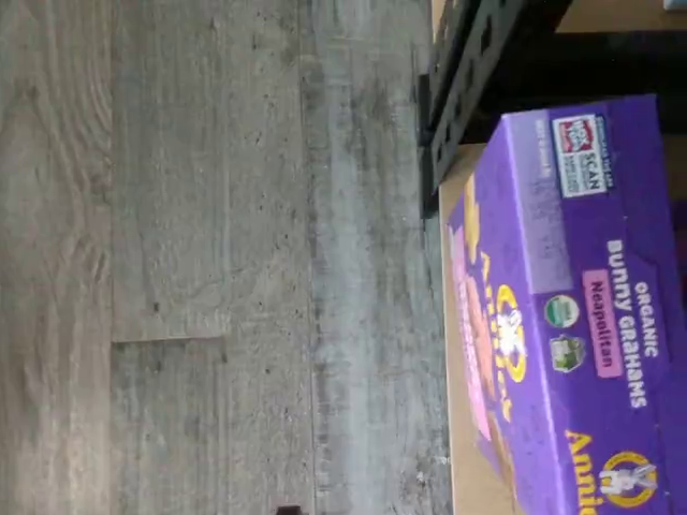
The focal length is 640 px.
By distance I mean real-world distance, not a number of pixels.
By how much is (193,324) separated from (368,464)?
159mm

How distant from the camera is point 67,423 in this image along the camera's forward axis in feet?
1.501

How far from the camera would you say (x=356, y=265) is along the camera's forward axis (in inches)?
18.56

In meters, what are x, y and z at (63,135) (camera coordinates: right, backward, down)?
(-0.215, -0.485, -0.099)

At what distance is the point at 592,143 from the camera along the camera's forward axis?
199mm

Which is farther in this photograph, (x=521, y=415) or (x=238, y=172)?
(x=238, y=172)

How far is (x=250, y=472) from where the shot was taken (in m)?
0.451

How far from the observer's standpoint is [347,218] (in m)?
0.476

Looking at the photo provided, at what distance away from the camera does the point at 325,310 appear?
46.7cm

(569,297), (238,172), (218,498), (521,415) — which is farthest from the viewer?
(238,172)

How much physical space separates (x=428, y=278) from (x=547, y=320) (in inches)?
10.86

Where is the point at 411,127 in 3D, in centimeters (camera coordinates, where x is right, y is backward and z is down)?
(4.4, -48.5, -10.6)

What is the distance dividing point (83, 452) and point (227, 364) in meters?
0.115

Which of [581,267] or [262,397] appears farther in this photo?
[262,397]

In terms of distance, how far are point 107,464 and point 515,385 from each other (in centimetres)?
33.4

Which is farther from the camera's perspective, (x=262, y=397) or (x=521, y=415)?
(x=262, y=397)

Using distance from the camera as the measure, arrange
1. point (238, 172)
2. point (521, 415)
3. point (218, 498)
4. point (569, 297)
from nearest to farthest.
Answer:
1. point (569, 297)
2. point (521, 415)
3. point (218, 498)
4. point (238, 172)

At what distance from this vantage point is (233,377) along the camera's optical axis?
1.510ft

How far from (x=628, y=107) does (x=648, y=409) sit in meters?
0.091

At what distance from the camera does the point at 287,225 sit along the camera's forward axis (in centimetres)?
47.5

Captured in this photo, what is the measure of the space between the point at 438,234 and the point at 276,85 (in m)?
0.166

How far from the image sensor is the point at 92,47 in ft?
1.617

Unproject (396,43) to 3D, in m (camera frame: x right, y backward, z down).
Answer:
(0.033, -0.493, -0.171)
